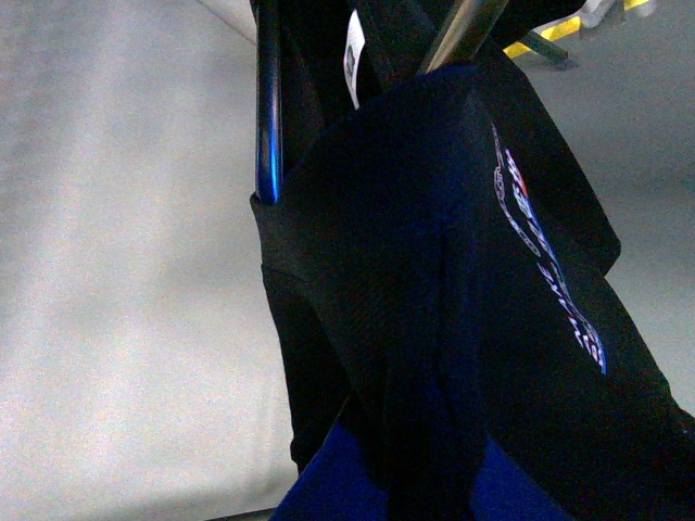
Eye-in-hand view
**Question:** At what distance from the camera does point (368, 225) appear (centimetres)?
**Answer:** ~6.9 cm

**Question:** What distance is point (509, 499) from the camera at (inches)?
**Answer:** ~2.3 in

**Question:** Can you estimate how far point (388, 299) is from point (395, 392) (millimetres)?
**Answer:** ~15 mm

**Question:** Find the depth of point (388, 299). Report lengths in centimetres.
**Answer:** ~6.7 cm

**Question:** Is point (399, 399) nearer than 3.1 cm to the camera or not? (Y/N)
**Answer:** N

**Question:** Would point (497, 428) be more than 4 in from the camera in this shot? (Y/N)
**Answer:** Y

